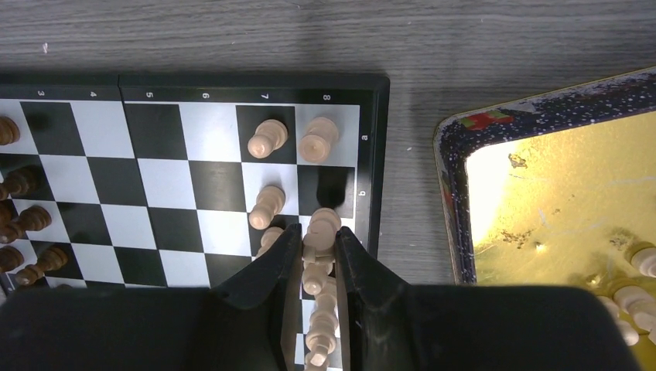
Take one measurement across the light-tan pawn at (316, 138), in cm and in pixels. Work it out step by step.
True span ≈ 1.3 cm
Edges: (305, 133), (331, 146)
Span in the image = √((331 − 305)² + (146 − 133)²) = 29 px
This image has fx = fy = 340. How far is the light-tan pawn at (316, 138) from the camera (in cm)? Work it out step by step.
Distance = focal length × true span ÷ span in the image = 340 × 1.3 ÷ 29 = 15.2 cm
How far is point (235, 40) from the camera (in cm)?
17.5
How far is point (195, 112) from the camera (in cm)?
17.8
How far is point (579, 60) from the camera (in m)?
0.160
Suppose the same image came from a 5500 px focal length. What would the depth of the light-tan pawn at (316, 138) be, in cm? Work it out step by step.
Distance = focal length × true span ÷ span in the image = 5500 × 1.3 ÷ 29 = 246.6 cm
